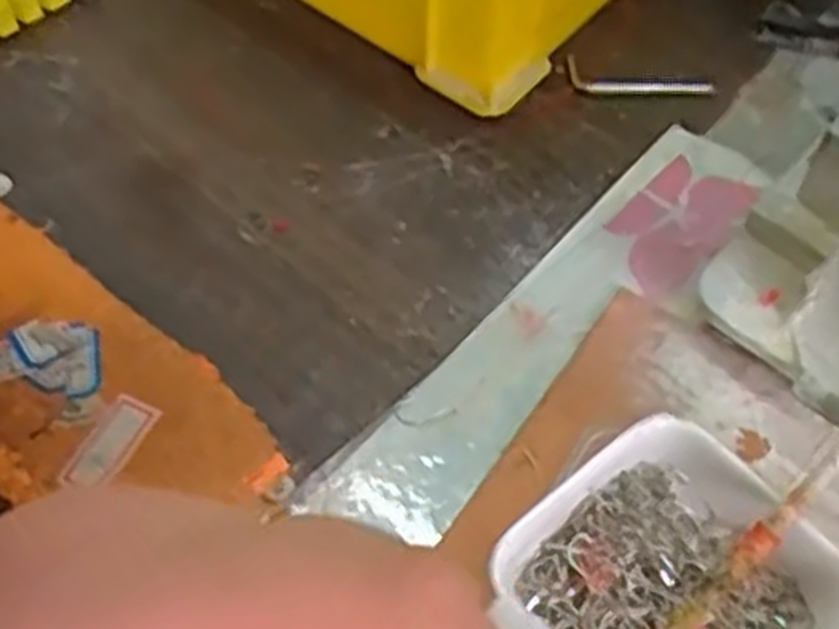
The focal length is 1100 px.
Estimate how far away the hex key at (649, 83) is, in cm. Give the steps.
Edge pixels: (563, 65), (717, 93)
True size ≈ 6.3 cm
Apparent size = sqrt((717 - 563)^2 + (93 - 65)^2) = 157 px
Distance = focal length * true size / apparent size = 1100 * 6.3 / 157 = 44.1 cm
